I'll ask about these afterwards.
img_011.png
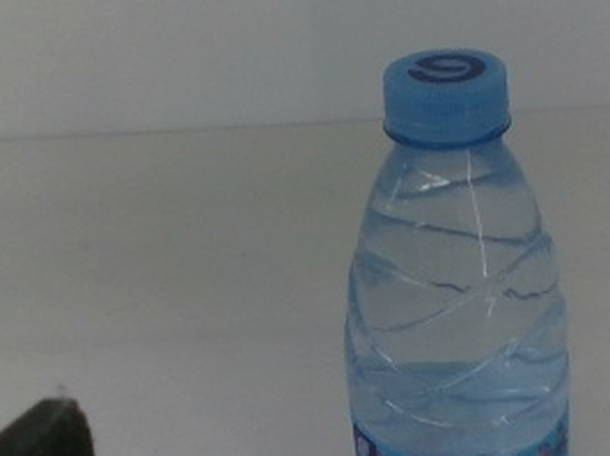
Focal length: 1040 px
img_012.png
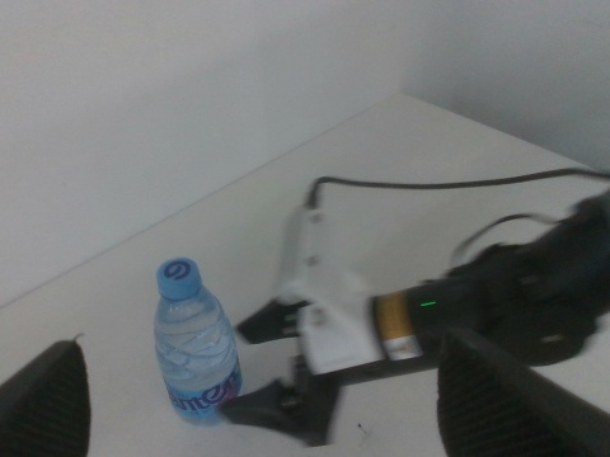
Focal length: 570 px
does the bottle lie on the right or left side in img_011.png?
right
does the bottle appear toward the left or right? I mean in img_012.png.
left
